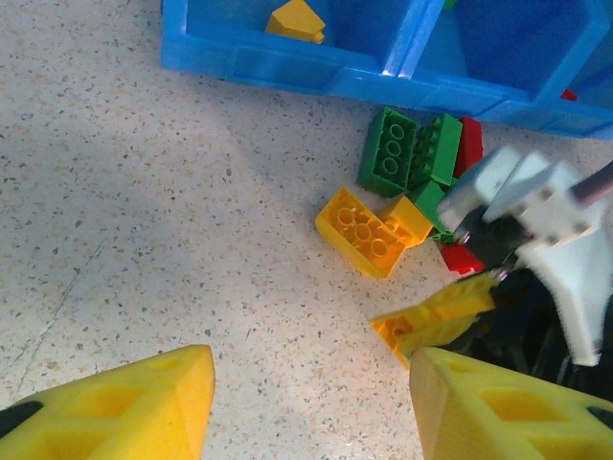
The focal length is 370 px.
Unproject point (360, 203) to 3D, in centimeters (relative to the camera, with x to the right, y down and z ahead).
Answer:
(3.8, -1.8, 25.9)

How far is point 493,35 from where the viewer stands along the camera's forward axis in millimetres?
351

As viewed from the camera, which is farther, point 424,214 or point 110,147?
point 424,214

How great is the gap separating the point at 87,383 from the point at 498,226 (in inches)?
5.24

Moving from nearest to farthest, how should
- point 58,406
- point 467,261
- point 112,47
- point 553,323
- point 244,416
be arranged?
point 58,406
point 553,323
point 244,416
point 112,47
point 467,261

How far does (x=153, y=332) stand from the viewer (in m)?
0.211

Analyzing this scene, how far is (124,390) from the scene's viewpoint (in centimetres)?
7.0

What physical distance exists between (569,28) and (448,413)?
0.334m

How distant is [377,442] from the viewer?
24.5 cm

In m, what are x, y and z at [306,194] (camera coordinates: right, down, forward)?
(0.000, -0.026, 0.272)

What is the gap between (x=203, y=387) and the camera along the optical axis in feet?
0.283

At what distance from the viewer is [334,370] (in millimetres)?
246

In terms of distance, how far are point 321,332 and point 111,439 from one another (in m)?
0.203

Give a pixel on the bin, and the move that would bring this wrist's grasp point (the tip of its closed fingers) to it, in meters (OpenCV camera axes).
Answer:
(288,62), offset (-0.012, -0.140, 0.142)

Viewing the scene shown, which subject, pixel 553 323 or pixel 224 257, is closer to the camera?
pixel 553 323

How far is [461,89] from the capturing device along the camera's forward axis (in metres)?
0.285

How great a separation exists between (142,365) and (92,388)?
1.1 cm

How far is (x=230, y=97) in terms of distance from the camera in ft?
0.880
